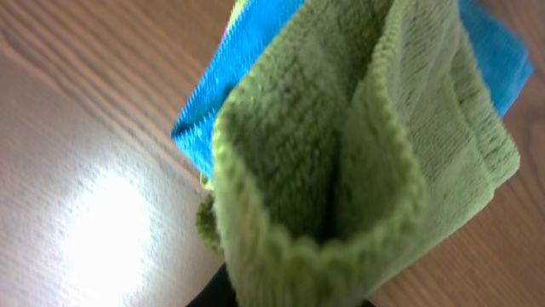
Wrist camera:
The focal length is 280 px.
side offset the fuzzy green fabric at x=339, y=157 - right by 1.9 cm
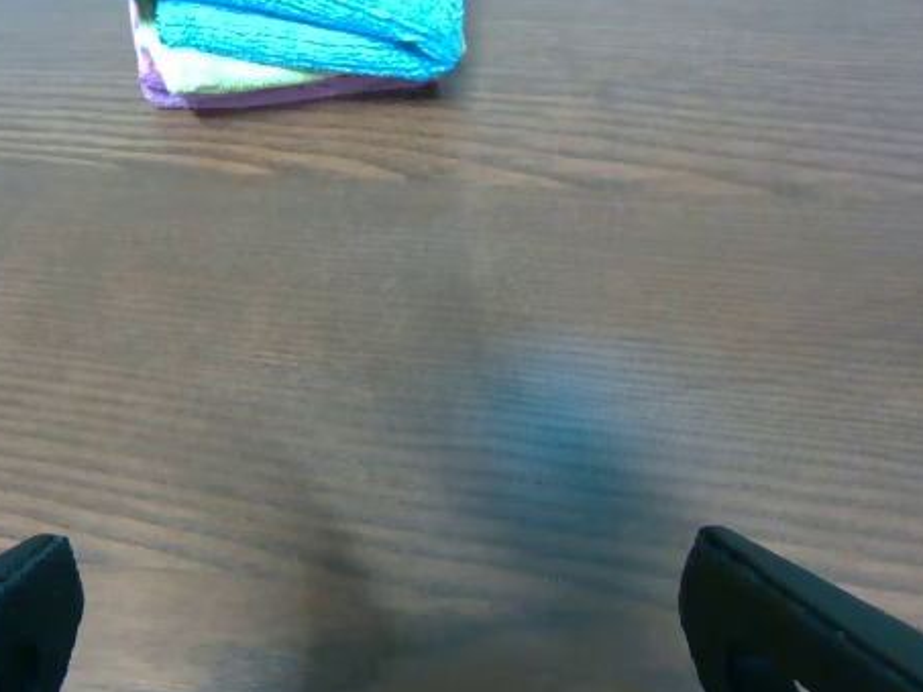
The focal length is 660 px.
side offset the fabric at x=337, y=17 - left by 1.2 cm
